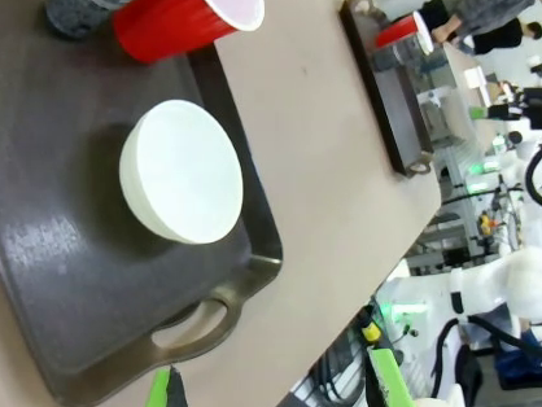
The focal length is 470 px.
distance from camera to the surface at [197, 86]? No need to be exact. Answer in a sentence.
In camera coordinates, the surface at [197, 86] has a depth of 47 cm.
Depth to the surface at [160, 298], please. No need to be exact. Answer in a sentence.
The camera sees the surface at [160, 298] at a depth of 39 cm.
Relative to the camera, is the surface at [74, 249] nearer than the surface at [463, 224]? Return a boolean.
True
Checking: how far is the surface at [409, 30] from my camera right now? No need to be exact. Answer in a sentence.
The estimated depth of the surface at [409, 30] from the camera is 92 cm.
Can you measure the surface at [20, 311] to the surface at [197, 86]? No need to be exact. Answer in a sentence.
The actual distance between the surface at [20, 311] and the surface at [197, 86] is close to 29 cm.
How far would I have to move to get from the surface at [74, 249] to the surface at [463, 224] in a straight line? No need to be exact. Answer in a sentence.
Going straight from the surface at [74, 249] to the surface at [463, 224] covers 315 cm.
